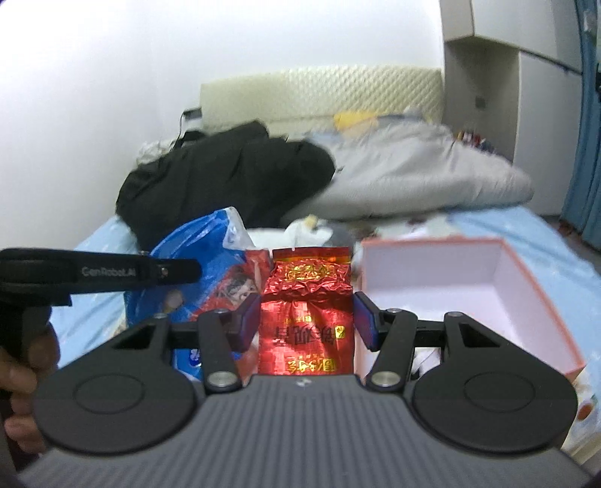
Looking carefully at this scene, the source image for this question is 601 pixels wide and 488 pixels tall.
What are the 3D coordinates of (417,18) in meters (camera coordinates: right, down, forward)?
(0.832, -1.582, 1.491)

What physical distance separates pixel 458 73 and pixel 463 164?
1.181 meters

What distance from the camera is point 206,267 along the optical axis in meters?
0.209

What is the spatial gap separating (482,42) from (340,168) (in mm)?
1464

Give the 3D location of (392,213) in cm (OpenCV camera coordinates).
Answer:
(25.5, -5.4, 79.0)

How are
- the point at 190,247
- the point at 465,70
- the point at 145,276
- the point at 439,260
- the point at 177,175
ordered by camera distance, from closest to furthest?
the point at 145,276, the point at 190,247, the point at 439,260, the point at 177,175, the point at 465,70

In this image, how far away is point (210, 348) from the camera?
0.229 feet

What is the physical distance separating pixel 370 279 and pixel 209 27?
218.9 cm

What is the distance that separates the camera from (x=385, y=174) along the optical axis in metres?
0.816

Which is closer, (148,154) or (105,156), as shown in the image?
(105,156)

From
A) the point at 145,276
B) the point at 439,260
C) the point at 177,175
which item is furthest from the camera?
the point at 177,175

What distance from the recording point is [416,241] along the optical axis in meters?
0.505

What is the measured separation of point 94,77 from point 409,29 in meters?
2.182

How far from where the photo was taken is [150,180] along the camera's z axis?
2.349ft

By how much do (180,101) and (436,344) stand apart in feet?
7.902

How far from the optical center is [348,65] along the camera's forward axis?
1.701m

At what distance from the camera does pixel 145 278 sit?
131mm

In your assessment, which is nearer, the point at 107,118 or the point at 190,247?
the point at 190,247

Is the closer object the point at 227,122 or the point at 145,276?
the point at 145,276

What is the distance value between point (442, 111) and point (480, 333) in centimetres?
213.7

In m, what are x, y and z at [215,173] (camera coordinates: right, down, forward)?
(-0.253, -0.166, 0.746)

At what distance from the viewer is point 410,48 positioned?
1618mm

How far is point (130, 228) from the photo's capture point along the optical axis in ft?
2.363
